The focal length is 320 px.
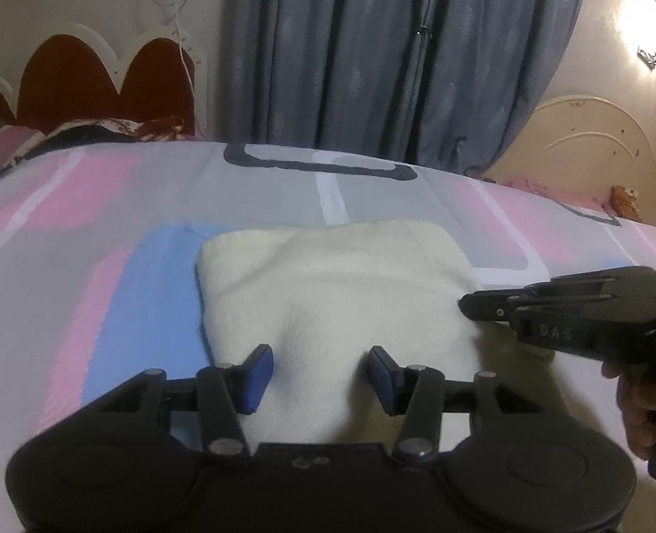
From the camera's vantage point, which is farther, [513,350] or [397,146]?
[397,146]

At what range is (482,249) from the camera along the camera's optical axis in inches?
11.82

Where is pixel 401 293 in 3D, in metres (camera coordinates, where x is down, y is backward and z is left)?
(0.016, -0.187, -0.044)

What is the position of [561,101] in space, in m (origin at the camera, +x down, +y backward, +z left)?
(-0.803, -1.082, -1.118)

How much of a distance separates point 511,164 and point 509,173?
0.162 ft

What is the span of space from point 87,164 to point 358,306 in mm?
365

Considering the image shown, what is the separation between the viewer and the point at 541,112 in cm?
112.9

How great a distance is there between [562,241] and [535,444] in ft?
1.373

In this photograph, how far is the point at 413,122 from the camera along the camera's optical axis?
1164mm

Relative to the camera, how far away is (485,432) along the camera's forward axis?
60mm

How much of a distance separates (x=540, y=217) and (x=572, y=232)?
0.220ft

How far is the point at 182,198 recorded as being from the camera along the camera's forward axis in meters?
0.280

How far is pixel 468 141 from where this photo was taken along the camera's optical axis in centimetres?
114.4

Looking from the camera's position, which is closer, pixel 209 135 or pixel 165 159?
pixel 165 159

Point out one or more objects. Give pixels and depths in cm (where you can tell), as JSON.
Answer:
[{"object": "bed sheet", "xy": [114, 228], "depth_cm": 23.0}, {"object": "cream-white folded cloth", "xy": [330, 288], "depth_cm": 17.1}, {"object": "cream footboard", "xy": [589, 146]}]

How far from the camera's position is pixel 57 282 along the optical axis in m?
0.175

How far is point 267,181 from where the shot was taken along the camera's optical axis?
1.075 ft

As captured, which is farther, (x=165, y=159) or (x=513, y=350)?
(x=165, y=159)
